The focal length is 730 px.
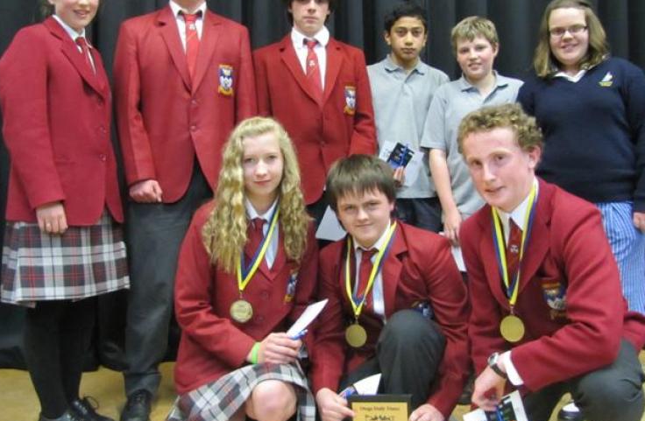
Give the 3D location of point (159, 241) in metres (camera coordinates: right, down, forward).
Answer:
(-0.52, 0.10, 2.33)

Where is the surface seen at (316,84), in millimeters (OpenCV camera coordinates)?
(-19, -417, 2417)

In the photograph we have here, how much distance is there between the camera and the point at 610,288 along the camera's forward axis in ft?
5.32

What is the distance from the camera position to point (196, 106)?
91.3 inches

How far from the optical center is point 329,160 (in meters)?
2.42

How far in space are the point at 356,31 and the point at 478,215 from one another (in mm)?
1341

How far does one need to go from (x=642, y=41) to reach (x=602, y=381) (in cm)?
206

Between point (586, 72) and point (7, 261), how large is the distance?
184cm

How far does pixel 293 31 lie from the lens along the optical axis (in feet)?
8.13

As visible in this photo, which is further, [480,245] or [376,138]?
[376,138]

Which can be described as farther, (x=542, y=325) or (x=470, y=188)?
(x=470, y=188)

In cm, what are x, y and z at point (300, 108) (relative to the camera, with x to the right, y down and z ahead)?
(-7, -34, 240)

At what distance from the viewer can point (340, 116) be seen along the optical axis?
7.99 ft

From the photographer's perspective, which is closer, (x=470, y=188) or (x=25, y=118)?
(x=25, y=118)

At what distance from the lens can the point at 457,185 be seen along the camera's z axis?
2.49 m

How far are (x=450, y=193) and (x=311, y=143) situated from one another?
50cm

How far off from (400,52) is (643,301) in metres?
1.17

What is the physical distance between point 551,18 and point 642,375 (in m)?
1.17

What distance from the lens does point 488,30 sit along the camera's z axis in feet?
8.08

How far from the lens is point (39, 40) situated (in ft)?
6.58

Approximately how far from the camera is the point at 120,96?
91.8 inches
